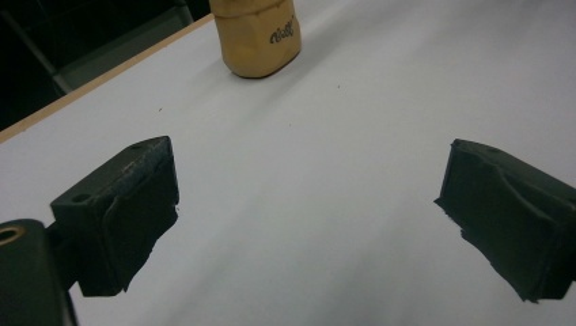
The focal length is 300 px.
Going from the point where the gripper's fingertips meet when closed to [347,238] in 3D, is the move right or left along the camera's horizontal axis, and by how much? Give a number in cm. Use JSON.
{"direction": "right", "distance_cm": 2.1}

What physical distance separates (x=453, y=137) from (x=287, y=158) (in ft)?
0.352

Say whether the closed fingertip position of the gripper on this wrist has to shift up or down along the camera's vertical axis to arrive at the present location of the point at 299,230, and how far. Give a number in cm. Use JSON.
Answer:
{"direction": "down", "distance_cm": 3.1}

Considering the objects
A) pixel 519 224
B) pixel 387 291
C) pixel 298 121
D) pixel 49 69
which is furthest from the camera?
pixel 49 69

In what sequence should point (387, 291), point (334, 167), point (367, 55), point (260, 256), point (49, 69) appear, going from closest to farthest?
point (387, 291), point (260, 256), point (334, 167), point (367, 55), point (49, 69)

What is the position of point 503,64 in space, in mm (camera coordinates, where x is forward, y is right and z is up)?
(227, 169, 76)

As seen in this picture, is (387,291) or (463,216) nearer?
(463,216)

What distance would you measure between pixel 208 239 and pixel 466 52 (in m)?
0.255

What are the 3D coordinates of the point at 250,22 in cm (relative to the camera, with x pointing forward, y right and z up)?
(25.6, -3.1, 12.2)

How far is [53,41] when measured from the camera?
132.2 cm

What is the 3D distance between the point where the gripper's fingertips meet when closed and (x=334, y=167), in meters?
0.079

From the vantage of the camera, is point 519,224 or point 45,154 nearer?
point 519,224

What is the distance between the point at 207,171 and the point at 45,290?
16.6 cm

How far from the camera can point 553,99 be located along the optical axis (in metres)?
0.189

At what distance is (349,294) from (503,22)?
0.292 metres

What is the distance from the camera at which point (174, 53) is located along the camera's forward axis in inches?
15.77

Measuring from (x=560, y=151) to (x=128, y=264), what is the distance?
0.698 feet

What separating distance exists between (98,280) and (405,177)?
0.507ft

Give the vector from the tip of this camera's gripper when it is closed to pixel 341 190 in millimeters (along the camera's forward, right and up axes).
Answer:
(62, 22, -10)

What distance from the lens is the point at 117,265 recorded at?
69 millimetres

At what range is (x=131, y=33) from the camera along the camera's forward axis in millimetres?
1559

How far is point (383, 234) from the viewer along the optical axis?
149 mm

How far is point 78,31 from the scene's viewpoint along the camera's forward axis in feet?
4.562

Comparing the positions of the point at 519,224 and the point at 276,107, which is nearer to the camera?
the point at 519,224

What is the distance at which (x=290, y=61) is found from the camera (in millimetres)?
304

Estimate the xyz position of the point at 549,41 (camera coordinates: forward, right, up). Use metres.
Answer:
(0.235, 0.212, 0.097)

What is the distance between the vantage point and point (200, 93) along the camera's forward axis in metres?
0.300
